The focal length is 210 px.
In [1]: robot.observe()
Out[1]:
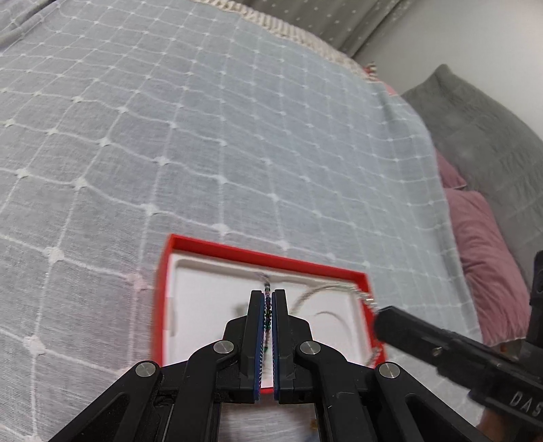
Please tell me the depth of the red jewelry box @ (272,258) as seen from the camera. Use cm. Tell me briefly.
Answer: That's 17.9 centimetres.
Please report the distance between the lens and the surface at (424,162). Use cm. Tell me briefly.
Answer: 60.1 centimetres or so.
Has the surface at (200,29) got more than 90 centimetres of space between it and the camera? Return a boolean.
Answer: False
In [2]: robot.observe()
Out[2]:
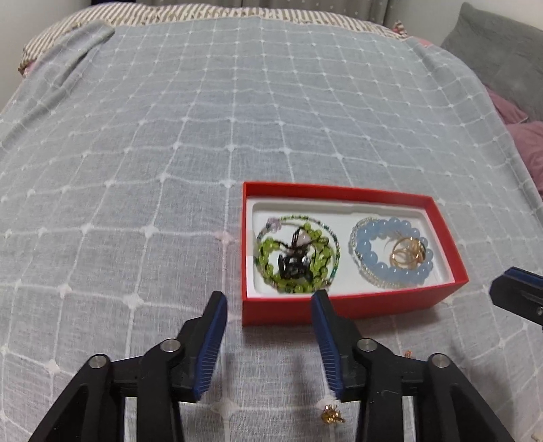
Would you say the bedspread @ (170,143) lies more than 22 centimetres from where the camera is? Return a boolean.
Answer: True
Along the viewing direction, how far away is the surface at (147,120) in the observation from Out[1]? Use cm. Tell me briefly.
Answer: The camera is 26.9 centimetres from the surface at (147,120) in the observation from Out[1].
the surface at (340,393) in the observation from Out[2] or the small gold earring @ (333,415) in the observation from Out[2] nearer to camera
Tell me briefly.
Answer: The surface at (340,393) in the observation from Out[2], it seems.
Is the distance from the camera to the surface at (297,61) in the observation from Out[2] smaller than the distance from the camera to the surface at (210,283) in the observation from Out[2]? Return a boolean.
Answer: False
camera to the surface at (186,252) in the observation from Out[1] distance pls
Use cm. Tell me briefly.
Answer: The camera is 15.5 centimetres from the surface at (186,252) in the observation from Out[1].
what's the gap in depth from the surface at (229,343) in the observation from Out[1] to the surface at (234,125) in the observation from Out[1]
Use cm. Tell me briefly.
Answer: By about 29.2 centimetres.
